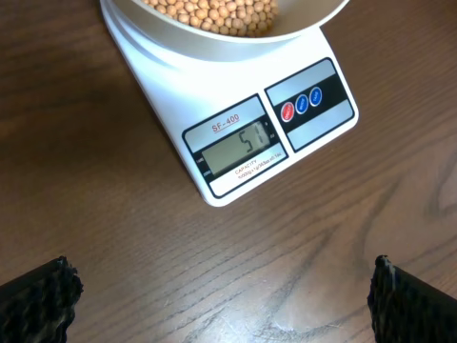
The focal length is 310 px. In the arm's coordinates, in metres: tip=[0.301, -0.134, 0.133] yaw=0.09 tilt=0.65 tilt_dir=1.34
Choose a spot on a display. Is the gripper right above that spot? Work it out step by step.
Display: at (247, 142)
Spot straight below the gripper: (181, 244)
Error right in the image ≈ 0.044 m
Error up in the image ≈ 0.075 m
Image right, in the arm's axes = (cos(yaw), sin(yaw)) = (cos(0.09), sin(0.09)) = (0.996, 0.090)
Image up, in the arm's axes = (-sin(yaw), cos(yaw)) = (-0.090, 0.996)
Move = error right * image right + error up * image up = 0.044 * (0.996, 0.090) + 0.075 * (-0.090, 0.996) = (0.037, 0.079) m
Target = tip + move = (0.301, -0.134) + (0.037, 0.079) = (0.338, -0.055) m
Distance to move = sqrt(0.037^2 + 0.079^2) = 0.087 m
Lined up (within 0.02 m)? 0.087 >= 0.02, so no
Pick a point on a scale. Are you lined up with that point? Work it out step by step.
Scale: at (250, 112)
Spot straight below the gripper: (181, 244)
Error right in the image ≈ 0.046 m
Error up in the image ≈ 0.097 m
Image right, in the arm's axes = (cos(yaw), sin(yaw)) = (cos(0.09), sin(0.09)) = (0.996, 0.090)
Image up, in the arm's axes = (-sin(yaw), cos(yaw)) = (-0.090, 0.996)
Move = error right * image right + error up * image up = 0.046 * (0.996, 0.090) + 0.097 * (-0.090, 0.996) = (0.037, 0.101) m
Target = tip + move = (0.301, -0.134) + (0.037, 0.101) = (0.338, -0.033) m
Distance to move = sqrt(0.037^2 + 0.101^2) = 0.108 m
Lined up (within 0.02 m)? 0.108 >= 0.02, so no
